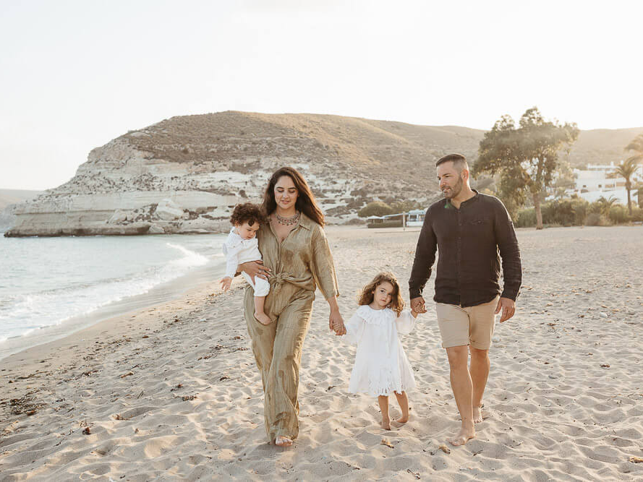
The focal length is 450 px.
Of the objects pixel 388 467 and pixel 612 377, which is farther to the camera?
pixel 612 377

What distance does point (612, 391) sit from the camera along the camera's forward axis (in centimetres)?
412

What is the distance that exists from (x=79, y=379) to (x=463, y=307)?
481 centimetres

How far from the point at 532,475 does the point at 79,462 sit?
3015 mm

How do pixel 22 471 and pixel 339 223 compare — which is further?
pixel 339 223

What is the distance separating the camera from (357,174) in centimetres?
6973

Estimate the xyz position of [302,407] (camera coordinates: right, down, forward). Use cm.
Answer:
(-17, 151, 410)

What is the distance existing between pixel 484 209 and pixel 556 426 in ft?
6.06

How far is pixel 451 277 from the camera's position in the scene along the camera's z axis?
10.5ft

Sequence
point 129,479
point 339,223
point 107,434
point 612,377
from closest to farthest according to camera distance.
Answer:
point 129,479
point 107,434
point 612,377
point 339,223

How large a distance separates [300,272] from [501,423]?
2.04m

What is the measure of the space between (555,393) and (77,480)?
3.96m

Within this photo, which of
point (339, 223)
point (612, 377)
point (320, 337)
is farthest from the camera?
point (339, 223)

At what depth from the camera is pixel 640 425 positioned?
3.36 meters

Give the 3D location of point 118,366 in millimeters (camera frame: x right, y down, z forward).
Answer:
(-2674, 1658, 6045)

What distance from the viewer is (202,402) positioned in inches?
168

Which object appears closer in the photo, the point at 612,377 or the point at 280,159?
the point at 612,377

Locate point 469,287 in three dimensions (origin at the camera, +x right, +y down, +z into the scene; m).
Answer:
(1.04, 0.33, 3.14)

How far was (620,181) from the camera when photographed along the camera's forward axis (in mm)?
69601

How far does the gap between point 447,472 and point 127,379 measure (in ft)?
13.1

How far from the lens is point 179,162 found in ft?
229

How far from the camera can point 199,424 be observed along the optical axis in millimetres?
3782

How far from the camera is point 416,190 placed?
66.0 m
